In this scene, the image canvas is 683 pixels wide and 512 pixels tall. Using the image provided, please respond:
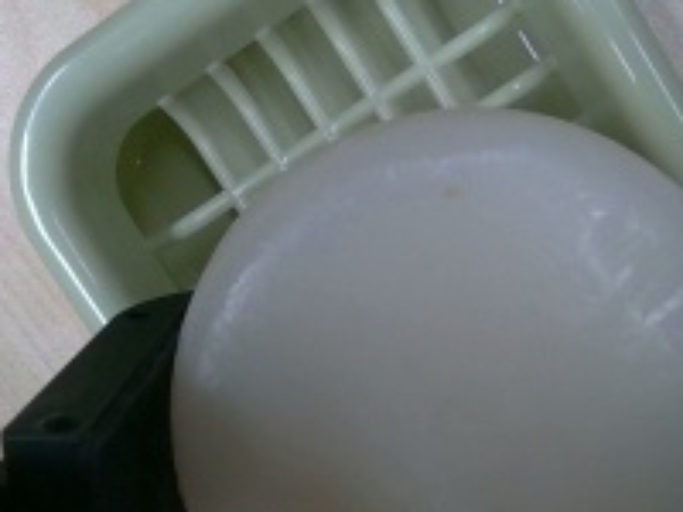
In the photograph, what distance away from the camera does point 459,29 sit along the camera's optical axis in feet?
0.39

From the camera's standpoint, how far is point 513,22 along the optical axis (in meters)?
0.11

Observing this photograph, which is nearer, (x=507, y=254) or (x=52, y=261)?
(x=507, y=254)

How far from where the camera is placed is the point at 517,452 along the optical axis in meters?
0.07

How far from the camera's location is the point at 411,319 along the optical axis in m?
0.07

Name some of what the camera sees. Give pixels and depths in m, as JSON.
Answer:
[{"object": "round white soap bar", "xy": [479, 401], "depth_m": 0.071}, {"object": "pale green soap dish", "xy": [70, 93], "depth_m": 0.100}]

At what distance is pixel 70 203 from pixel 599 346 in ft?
0.24

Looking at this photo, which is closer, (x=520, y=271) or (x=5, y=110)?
(x=520, y=271)

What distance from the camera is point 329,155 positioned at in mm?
74

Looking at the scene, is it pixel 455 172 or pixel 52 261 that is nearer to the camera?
pixel 455 172

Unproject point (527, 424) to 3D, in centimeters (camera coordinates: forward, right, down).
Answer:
(7.1, 1.8, 1.6)

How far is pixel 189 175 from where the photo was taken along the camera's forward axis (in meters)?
0.12

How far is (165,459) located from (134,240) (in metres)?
0.04

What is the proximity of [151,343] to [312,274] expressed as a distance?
2.3cm

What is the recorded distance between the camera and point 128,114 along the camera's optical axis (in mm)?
107

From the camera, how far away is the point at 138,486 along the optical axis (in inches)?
2.93

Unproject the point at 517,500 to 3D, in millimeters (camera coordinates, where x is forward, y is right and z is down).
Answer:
(72, 17, 24)

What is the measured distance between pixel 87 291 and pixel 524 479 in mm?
65
